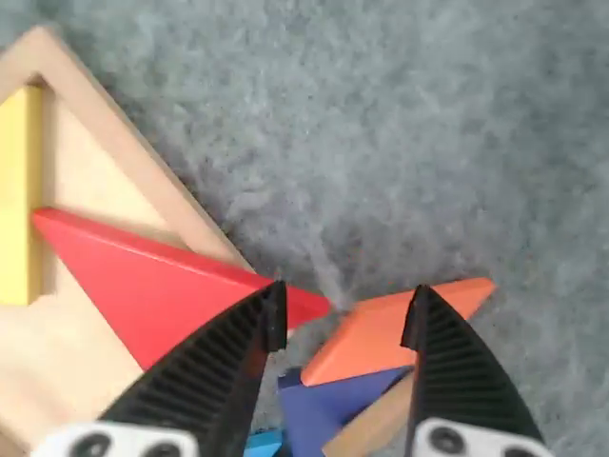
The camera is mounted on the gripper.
Question: is the point at column 428, row 381 nearer to camera compared to the point at column 339, row 336
Answer: yes

Question: How far does the camera sit from the point at column 505, row 193?
Answer: 0.153 meters

Question: Find out if the point at column 174, row 168 is farther than 0.3 meters from the camera
Answer: no

Question: Which lies at a shorter distance from the camera: the point at column 475, row 380 or the point at column 296, row 281?
Answer: the point at column 475, row 380

Question: How far away does the point at column 153, row 268 sit from the point where this was shot?
Answer: 0.136 meters

